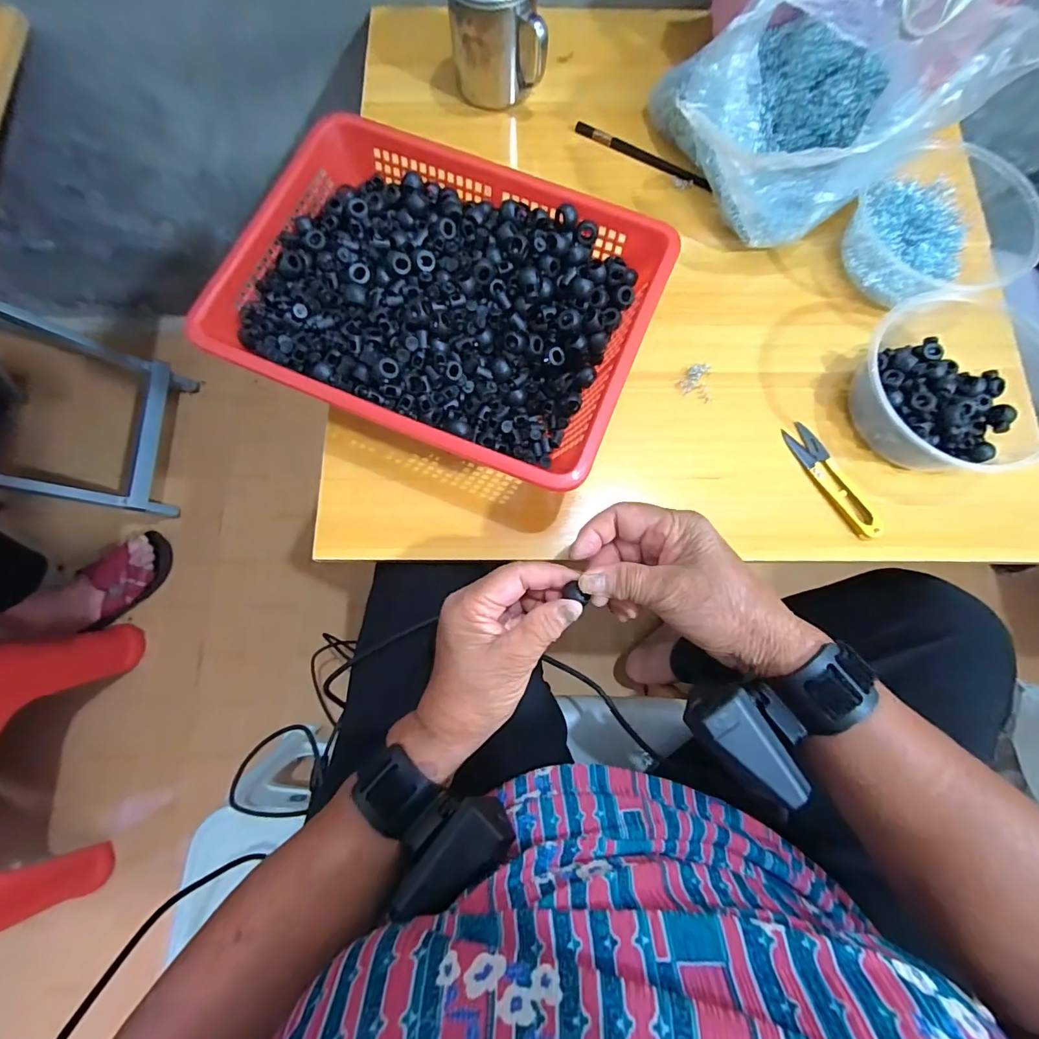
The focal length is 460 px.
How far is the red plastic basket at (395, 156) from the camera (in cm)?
36.4
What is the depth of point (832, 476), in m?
0.36
